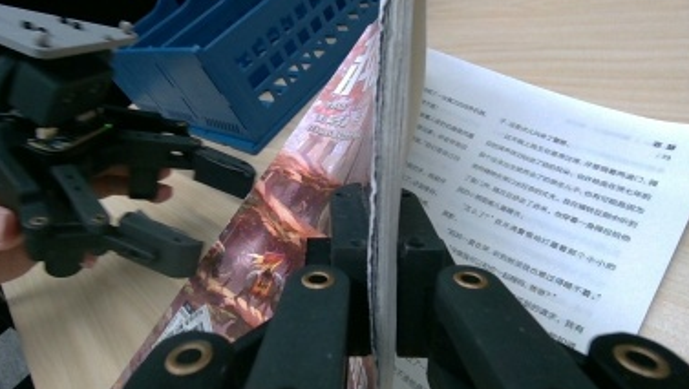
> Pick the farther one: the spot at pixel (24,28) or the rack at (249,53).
rack at (249,53)
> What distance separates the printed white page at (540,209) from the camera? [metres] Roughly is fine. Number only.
0.19
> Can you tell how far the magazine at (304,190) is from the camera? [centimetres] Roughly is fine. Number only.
17
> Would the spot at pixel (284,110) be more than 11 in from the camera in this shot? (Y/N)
Y
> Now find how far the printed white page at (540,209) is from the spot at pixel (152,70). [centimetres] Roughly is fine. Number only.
32
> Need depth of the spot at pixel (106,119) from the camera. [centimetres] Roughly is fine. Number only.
23
